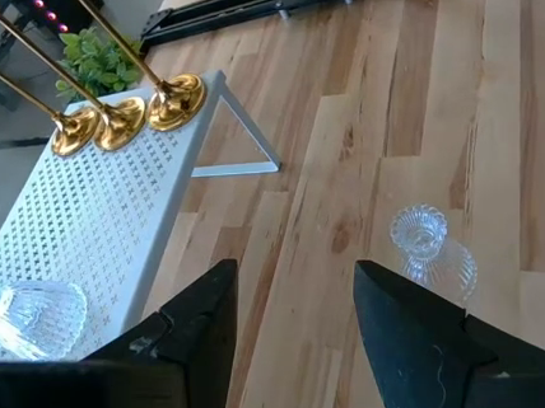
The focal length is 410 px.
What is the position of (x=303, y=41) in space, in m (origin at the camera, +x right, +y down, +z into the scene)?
(0.046, -0.242, 0.620)

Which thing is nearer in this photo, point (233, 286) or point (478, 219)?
point (233, 286)

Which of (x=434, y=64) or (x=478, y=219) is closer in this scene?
(x=478, y=219)

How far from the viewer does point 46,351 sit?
30.2 cm

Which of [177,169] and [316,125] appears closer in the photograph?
[177,169]

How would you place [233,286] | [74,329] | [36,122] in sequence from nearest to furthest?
[233,286] → [74,329] → [36,122]

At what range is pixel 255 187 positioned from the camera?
0.51 meters

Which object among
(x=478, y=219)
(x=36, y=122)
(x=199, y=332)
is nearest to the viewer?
(x=199, y=332)

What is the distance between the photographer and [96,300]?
30.9cm

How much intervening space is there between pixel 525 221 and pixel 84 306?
0.37 m

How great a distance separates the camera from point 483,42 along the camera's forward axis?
0.48 meters

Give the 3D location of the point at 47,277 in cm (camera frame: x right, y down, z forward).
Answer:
(-19.7, 6.5, 34.9)

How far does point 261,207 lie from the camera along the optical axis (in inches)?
19.34

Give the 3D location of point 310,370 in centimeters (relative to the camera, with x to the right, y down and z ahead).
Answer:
(3.3, 15.0, 36.9)

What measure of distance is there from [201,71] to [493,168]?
0.48 metres

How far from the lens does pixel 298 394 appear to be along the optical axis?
363 millimetres

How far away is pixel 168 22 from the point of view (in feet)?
2.70

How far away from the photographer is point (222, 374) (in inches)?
3.31

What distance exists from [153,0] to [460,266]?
128.04 inches

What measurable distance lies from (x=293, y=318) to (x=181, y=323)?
347 mm

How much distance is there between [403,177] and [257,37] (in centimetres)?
38.1

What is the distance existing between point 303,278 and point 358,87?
25.8cm

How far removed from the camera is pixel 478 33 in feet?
1.60
